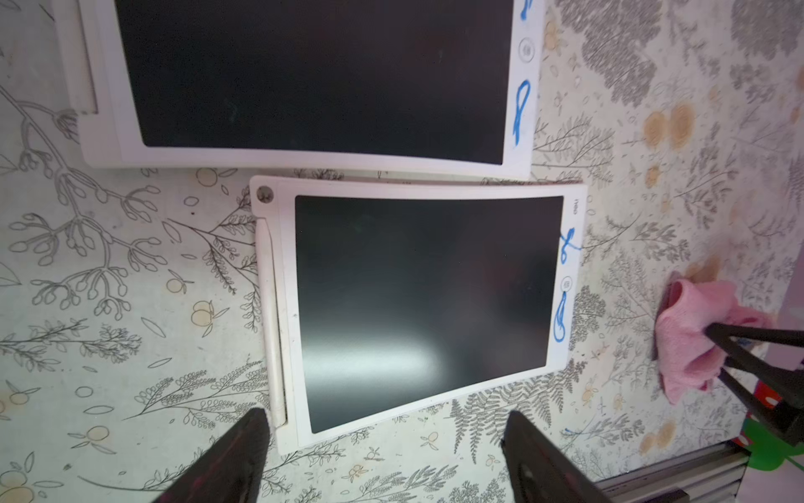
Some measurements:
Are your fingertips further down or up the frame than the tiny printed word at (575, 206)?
In the frame, the fingertips appear further down.
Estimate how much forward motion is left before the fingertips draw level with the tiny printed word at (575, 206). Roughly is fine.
The tiny printed word at (575, 206): 16 cm.
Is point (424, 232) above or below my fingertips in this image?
Point (424, 232) appears above the fingertips in the image.
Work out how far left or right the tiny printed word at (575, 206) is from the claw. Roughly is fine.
It comes to 15 cm right.
